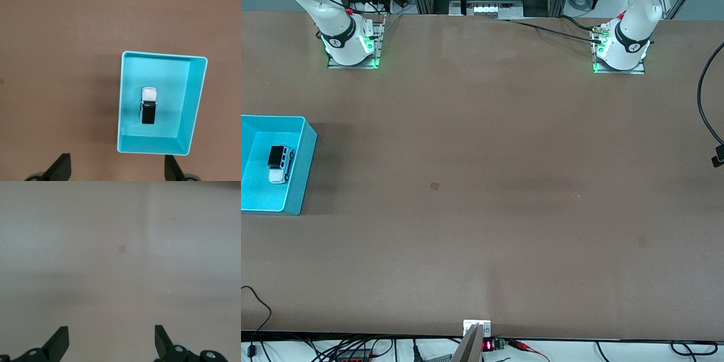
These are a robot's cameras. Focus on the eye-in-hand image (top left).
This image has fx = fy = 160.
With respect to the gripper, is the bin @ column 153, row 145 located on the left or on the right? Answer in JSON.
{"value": "right"}
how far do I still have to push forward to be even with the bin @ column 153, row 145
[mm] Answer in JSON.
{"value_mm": 392}
